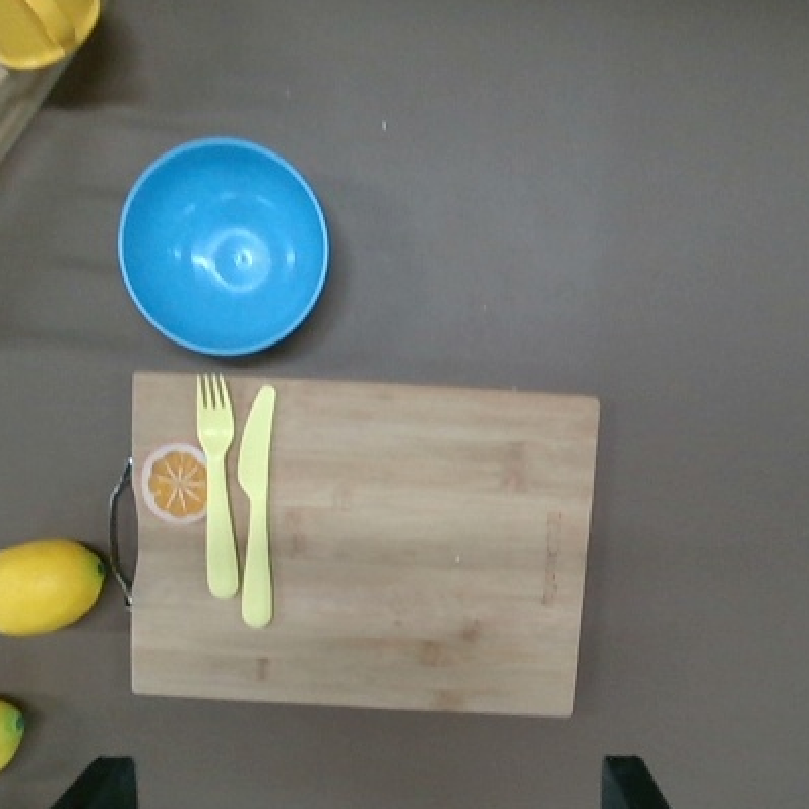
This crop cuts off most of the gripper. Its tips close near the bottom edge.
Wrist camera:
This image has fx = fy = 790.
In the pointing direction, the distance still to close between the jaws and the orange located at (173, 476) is 16 inches.
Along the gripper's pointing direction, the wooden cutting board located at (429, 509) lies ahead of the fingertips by 16 inches.
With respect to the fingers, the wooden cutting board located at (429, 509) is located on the right.
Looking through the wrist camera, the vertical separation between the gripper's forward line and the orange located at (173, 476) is 1 inch up.
